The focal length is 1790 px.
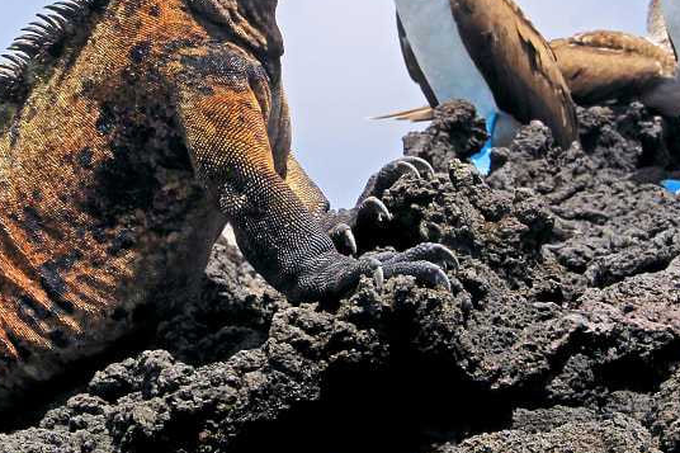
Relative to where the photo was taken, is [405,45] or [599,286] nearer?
[599,286]

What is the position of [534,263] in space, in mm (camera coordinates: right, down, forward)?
(765, 143, 7123)

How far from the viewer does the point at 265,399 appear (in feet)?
19.0

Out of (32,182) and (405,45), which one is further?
(405,45)

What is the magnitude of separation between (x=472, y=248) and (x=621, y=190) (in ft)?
11.4

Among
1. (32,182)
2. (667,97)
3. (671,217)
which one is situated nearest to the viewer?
(32,182)

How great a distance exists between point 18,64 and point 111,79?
0.51 metres

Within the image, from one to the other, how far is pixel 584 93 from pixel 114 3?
27.0 feet

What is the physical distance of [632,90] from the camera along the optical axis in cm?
1468

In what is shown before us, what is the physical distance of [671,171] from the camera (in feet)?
43.9

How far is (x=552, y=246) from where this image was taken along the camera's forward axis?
816cm

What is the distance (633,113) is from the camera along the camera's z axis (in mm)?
13402

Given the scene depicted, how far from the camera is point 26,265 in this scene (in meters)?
6.75

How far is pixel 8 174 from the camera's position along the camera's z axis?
6873 mm

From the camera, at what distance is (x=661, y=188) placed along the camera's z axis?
10.4 m

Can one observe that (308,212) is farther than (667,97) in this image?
No

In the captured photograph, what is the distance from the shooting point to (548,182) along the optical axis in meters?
10.3

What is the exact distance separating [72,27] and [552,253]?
7.78ft

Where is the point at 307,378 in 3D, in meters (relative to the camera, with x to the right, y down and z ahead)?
(-0.11, 0.49, 5.82)

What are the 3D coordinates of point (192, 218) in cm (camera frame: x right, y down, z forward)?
(-56, -3, 680)

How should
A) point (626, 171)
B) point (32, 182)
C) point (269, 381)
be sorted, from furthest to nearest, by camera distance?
point (626, 171)
point (32, 182)
point (269, 381)

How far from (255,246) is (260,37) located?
98cm

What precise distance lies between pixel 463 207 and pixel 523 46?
718cm
